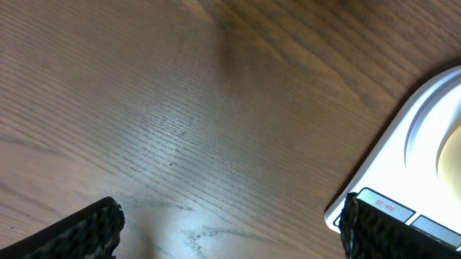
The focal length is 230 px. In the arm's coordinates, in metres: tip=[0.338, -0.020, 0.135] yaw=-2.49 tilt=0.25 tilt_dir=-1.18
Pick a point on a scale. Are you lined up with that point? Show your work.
Scale: at (396, 183)
Going straight down, the gripper lands at: (221, 132)
Offset right in the image ≈ 0.173 m
Offset up in the image ≈ -0.048 m
Image right, in the arm's axes = (cos(yaw), sin(yaw)) = (cos(-2.49), sin(-2.49)) = (-0.795, -0.606)
Image up, in the arm's axes = (-sin(yaw), cos(yaw)) = (0.606, -0.795)
Move = offset right * image right + offset up * image up = 0.173 * (-0.795, -0.606) + (-0.048) * (0.606, -0.795) = (-0.167, -0.067) m
Target = tip + move = (0.338, -0.020) + (-0.167, -0.067) = (0.171, -0.087) m
Length of the move = sqrt((-0.167)^2 + (-0.067)^2) = 0.180 m
Lined up (within 0.02 m)? 0.180 >= 0.02, so no
